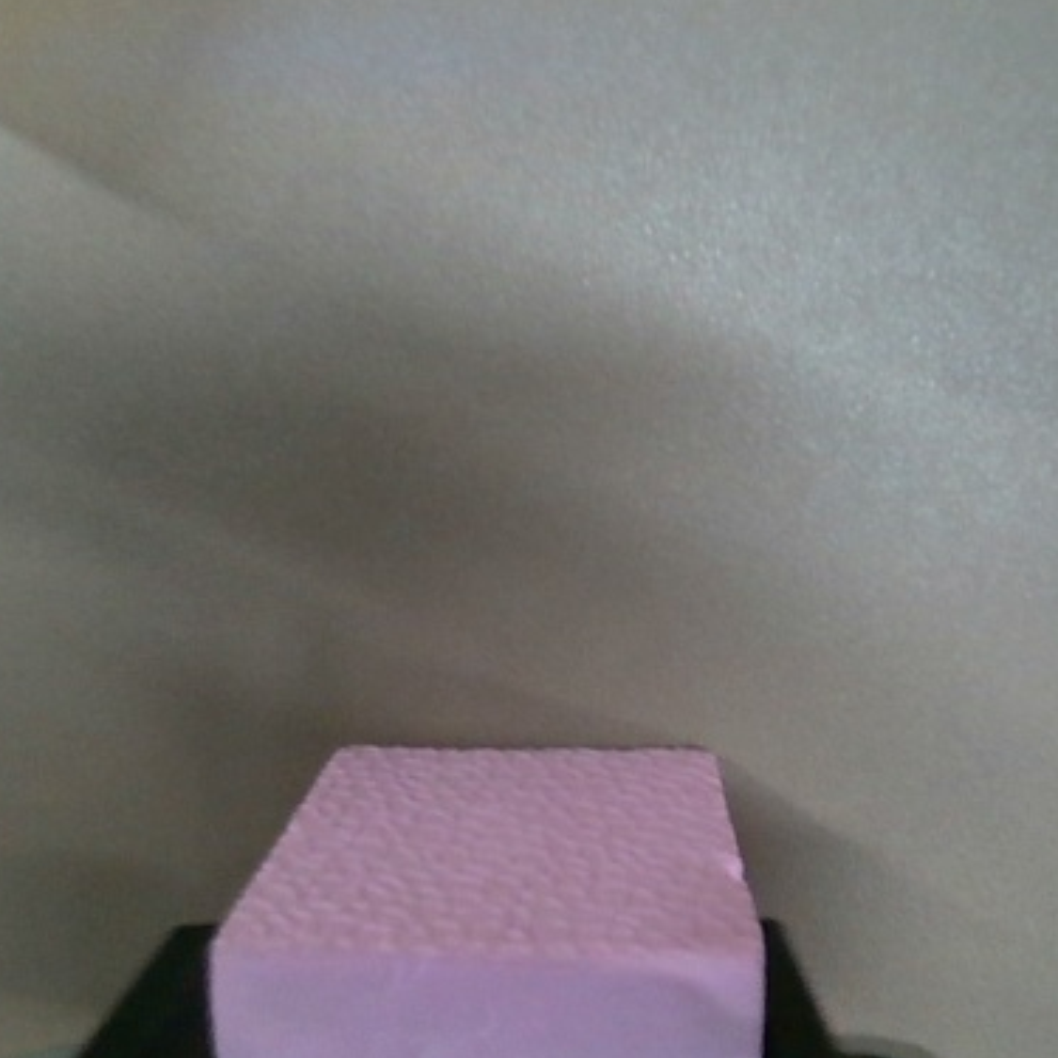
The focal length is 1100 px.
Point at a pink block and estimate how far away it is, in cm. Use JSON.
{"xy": [492, 955], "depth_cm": 11.2}
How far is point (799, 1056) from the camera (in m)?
0.117
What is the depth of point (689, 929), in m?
0.117
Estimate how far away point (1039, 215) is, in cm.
15.2
